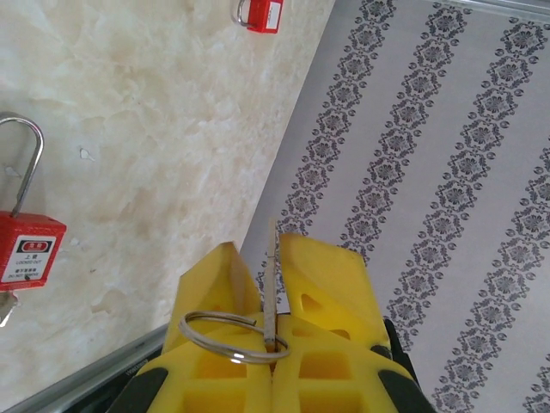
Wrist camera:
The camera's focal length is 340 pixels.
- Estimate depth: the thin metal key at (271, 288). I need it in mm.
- 91 millimeters
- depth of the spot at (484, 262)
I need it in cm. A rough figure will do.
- 61 centimeters
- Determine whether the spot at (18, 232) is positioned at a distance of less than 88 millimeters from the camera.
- No
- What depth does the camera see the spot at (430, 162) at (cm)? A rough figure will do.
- 64 centimeters
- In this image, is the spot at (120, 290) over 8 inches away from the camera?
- Yes
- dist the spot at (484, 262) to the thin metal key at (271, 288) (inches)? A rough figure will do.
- 26 inches
